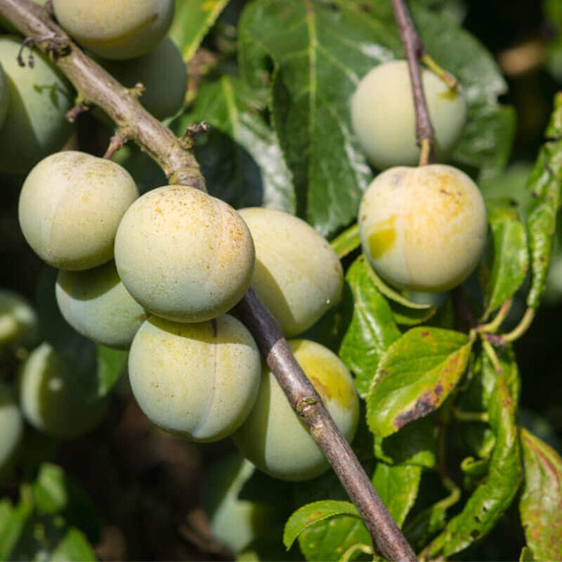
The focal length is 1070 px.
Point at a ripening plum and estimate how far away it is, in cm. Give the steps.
Location: (184, 254)
Endpoints: (125, 213), (242, 295)
Span in pixels = √((242 - 125)² + (295 - 213)²) = 143 px
True span ≈ 3.4 cm
Distance from the camera = focal length · true span / span in pixels = 1070 · 3.4 / 143 = 25.4 cm
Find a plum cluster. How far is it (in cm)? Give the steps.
Location: (184, 305)
Endpoints: (27, 176), (350, 437)
Span in pixels = √((350 - 27)² + (437 - 176)²) = 415 px
True span ≈ 10.5 cm
Distance from the camera = focal length · true span / span in pixels = 1070 · 10.5 / 415 = 27.1 cm
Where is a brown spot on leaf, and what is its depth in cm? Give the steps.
Location: (419, 408)
Endpoints: (394, 426), (442, 391)
Span in pixels = √((442 - 394)² + (426 - 391)²) = 59 px
True span ≈ 1.6 cm
Distance from the camera = focal length · true span / span in pixels = 1070 · 1.6 / 59 = 29.0 cm
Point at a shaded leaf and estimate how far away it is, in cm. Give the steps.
Location: (496, 477)
Endpoints: (465, 548), (515, 364)
Span in pixels = √((515 - 465)² + (548 - 364)²) = 191 px
True span ≈ 5.3 cm
Distance from the camera = focal length · true span / span in pixels = 1070 · 5.3 / 191 = 29.7 cm
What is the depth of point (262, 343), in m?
0.27
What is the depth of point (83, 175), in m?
0.27
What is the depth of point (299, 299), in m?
0.29
